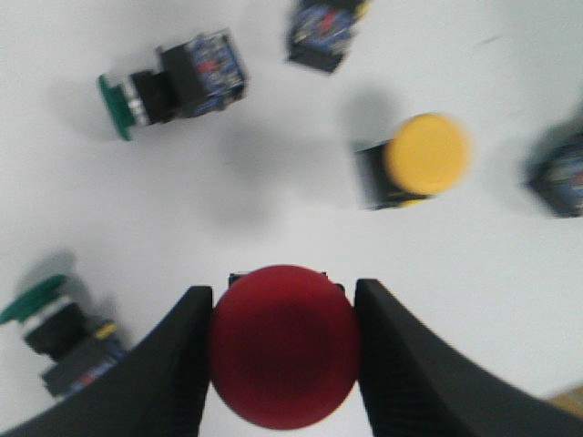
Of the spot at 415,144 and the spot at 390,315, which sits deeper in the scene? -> spot at 415,144
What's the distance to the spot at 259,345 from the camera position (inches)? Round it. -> 4
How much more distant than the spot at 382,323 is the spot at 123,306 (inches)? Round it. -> 7
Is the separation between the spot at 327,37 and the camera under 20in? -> Yes.
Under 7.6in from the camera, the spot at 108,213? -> No.
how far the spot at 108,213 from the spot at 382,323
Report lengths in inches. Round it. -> 9
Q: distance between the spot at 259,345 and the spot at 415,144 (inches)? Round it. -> 6
